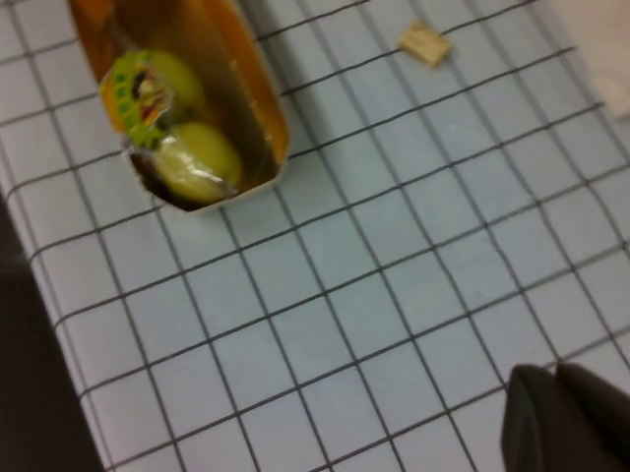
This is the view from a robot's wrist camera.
- what length is the tan eraser @ (x=420, y=41)
Use inches.
- 1.4 inches
- What's the minimum gripper opening that fits around the tan eraser @ (x=420, y=41) in inches?
- 1.0 inches
